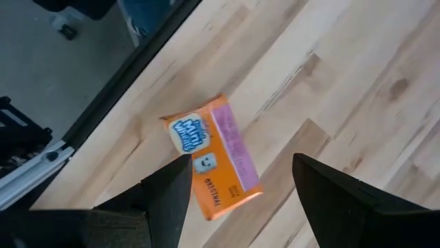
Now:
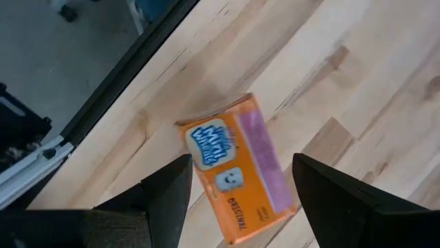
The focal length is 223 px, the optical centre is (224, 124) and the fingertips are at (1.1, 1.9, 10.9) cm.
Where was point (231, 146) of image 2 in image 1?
[206, 135]
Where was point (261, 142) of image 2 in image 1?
[231, 132]
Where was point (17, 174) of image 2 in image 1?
[19, 177]
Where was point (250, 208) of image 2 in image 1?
[223, 187]
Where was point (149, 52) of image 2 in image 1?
[142, 65]
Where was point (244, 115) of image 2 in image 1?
[216, 110]
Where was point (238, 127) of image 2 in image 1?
[212, 119]
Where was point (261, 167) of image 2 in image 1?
[232, 153]
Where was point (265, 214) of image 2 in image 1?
[236, 192]
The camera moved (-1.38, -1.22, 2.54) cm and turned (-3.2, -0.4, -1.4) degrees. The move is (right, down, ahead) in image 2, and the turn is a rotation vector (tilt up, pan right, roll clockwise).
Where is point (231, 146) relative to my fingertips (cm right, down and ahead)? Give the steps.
Same point in image 1: (206, 135)
Lens distortion: small
Corrected for the turn = (206, 135) rotated by (3.2, 0.4, 1.4) degrees = (207, 122)
Parallax in x = 207 - 231 = -24 px
Pixels from centre = 207 - 224 = -17 px
Depth = (focal length · move right - pixels from centre · move ahead) / parallax = (223 · (-1.38) - (-17) · 2.54) / (-24) = (-307.74 - (-43.18)) / (-24) = -264.56 / (-24) = 11.0 cm
Right of the camera = (x - centre x) · depth / focal length = (231 - 224) · 11.0 / 223 = 0.3 cm
Down from the camera = (y - centre y) · depth / focal length = (146 - 124) · 11.0 / 223 = 1.1 cm
Offset = (right, down, depth) - fingertips = (0.3, 1.1, 11.0) - (1.1, 1.9, 10.9) = (-0.8, -0.8, 0.1) cm
Is that point where the fingertips would close? yes
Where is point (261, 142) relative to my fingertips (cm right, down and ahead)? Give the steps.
Same point in image 1: (231, 132)
Lens distortion: small
Corrected for the turn = (231, 132) rotated by (3.2, 0.4, 1.4) degrees = (233, 120)
Parallax in x = 233 - 261 = -28 px
Pixels from centre = 233 - 224 = 9 px
Depth = (focal length · move right - pixels from centre · move ahead) / parallax = (223 · (-1.38) - 9 · 2.54) / (-28) = (-307.74 - 22.86) / (-28) = -330.6 / (-28) = 11.8 cm
Right of the camera = (x - centre x) · depth / focal length = (261 - 224) · 11.8 / 223 = 2.0 cm
Down from the camera = (y - centre y) · depth / focal length = (142 - 124) · 11.8 / 223 = 1.0 cm
Offset = (right, down, depth) - fingertips = (2.0, 1.0, 11.8) - (1.1, 1.9, 10.9) = (0.9, -0.9, 0.9) cm
Is that point where the fingertips would close? maybe
